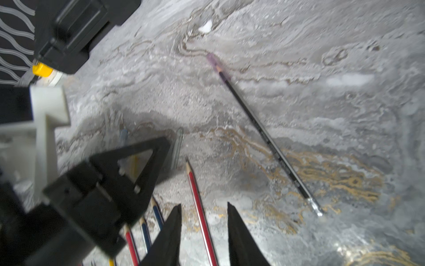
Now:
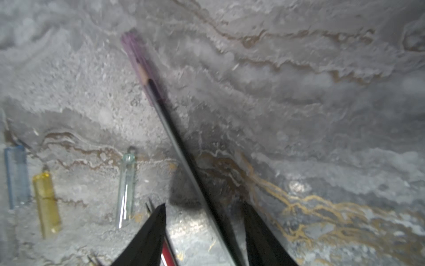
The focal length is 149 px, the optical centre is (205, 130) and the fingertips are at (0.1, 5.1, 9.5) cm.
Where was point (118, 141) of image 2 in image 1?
[175, 124]
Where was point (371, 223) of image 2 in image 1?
[322, 165]
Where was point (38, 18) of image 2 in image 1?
[146, 71]
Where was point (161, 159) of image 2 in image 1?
[195, 132]
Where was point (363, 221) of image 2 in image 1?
[317, 164]
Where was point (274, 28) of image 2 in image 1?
[255, 63]
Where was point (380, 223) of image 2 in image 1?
[328, 164]
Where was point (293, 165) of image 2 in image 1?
[269, 131]
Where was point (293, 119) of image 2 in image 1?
[267, 105]
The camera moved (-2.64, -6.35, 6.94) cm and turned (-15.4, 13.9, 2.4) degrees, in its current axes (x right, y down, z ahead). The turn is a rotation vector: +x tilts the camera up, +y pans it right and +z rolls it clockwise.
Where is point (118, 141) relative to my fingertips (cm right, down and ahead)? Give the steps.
Match in image 1: (175, 124)
Lens distortion: small
Without the rotation = (175, 124) rotated by (15.4, -13.9, -2.4) degrees = (131, 82)
Parallax in y = 82 - 141 = -59 px
Pixels from centre = 82 - 130 = -48 px
Depth = (focal length * move down - pixels from centre * move ahead) / parallax = (149 * (-6.35) - (-48) * 6.94) / (-59) = (-946.15 - (-333.12)) / (-59) = -613.03 / (-59) = 10.4 cm
Right of the camera = (x - centre x) * depth / focal length = (118 - 205) * 10.4 / 149 = -6.1 cm
Down from the camera = (y - centre y) * depth / focal length = (141 - 130) * 10.4 / 149 = 0.8 cm
Offset = (right, down, depth) - fingertips = (-6.1, 0.8, 10.4) - (0.1, 5.1, 9.5) = (-6.2, -4.3, 0.9) cm
Between the fingers? no
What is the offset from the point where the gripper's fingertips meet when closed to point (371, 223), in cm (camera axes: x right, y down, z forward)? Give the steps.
Match in image 1: (322, 165)
Lens distortion: small
Without the rotation = (322, 165) rotated by (15.4, -13.9, -2.4) degrees = (271, 119)
Parallax in y = 119 - 223 = -104 px
Pixels from centre = 119 - 130 = -11 px
Depth = (focal length * move down - pixels from centre * move ahead) / parallax = (149 * (-6.35) - (-11) * 6.94) / (-104) = (-946.15 - (-76.34)) / (-104) = -869.81 / (-104) = 8.4 cm
Right of the camera: about 9.3 cm
Down from the camera: about 4.9 cm
Offset = (right, down, depth) - fingertips = (9.3, 4.9, 8.4) - (0.1, 5.1, 9.5) = (9.2, -0.2, -1.1) cm
Between the fingers? no
